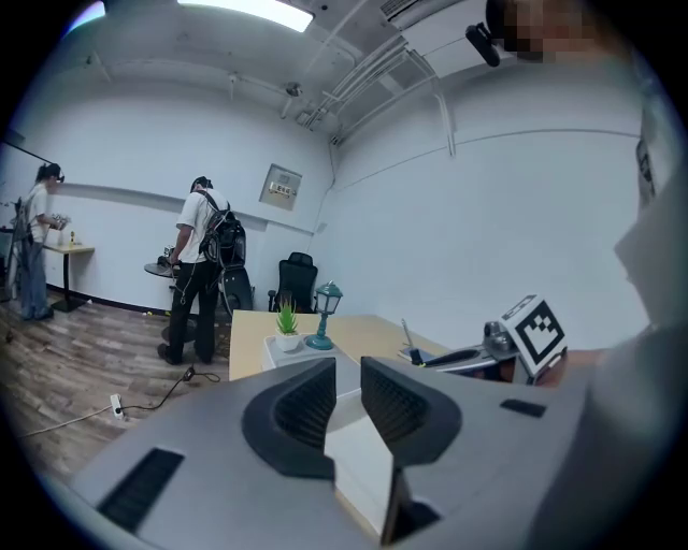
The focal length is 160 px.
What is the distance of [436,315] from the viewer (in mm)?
902

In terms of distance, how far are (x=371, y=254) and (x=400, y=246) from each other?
305mm

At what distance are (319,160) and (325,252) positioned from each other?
1.416 meters

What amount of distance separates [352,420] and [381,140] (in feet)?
7.360

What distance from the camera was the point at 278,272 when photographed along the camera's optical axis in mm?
2100

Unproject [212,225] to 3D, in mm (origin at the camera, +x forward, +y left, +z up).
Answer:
(893, 903, 341)

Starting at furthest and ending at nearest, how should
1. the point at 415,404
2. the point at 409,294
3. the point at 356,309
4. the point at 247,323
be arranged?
the point at 356,309
the point at 409,294
the point at 247,323
the point at 415,404

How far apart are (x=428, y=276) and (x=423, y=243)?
236 mm

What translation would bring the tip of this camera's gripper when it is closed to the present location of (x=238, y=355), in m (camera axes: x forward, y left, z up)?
(0.289, 0.324, -0.183)

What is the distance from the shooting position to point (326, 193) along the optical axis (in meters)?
2.244

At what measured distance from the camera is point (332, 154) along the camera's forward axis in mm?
2177

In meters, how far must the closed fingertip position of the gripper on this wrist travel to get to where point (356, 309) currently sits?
1.410

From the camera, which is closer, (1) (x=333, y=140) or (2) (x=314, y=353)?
(2) (x=314, y=353)

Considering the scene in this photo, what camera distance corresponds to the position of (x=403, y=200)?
1211mm

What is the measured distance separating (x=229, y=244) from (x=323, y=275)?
1.192 metres

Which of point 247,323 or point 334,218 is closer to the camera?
point 247,323

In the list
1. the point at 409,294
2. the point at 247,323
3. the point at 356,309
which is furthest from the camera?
the point at 356,309

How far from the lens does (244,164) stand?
1596mm

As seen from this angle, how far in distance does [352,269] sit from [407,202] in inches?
31.82

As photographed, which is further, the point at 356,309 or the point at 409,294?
the point at 356,309

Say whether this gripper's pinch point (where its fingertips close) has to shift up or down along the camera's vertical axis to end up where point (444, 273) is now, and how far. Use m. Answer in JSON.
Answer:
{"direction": "up", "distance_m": 0.064}

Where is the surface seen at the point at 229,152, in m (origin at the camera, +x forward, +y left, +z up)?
(1.452, 1.428, 1.523)

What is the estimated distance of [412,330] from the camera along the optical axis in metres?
1.017

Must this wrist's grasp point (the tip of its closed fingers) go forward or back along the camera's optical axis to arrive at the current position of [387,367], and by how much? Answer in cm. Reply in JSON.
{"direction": "back", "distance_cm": 2.6}

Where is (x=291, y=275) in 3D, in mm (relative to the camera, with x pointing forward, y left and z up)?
(1988, 677, -5)

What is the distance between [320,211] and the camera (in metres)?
2.234

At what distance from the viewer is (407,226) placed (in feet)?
3.788
